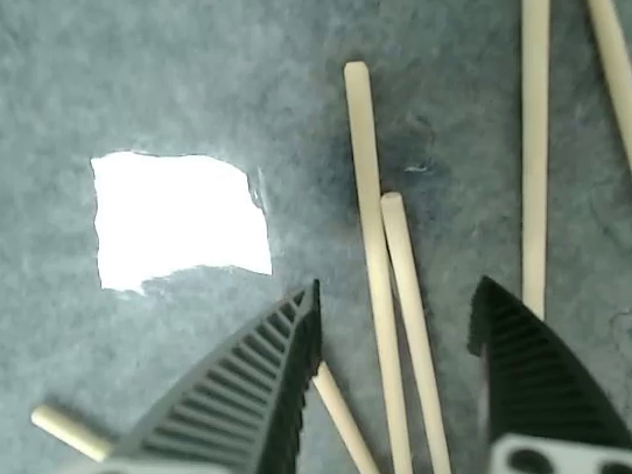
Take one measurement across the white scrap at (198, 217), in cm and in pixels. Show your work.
Physical size ≈ 4.4 cm
Edges: (94, 225), (264, 213)
Apparent size = sqrt((264 - 94)^2 + (225 - 213)^2) = 170 px
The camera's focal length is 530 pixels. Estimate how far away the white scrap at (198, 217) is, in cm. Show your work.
Depth = focal length * physical size / apparent size = 530 * 4.4 / 170 = 13.7 cm
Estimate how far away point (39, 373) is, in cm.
15.9
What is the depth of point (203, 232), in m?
0.14
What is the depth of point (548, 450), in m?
0.07
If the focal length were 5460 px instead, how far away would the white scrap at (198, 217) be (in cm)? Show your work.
Depth = focal length * physical size / apparent size = 5460 * 4.4 / 170 = 141.3 cm
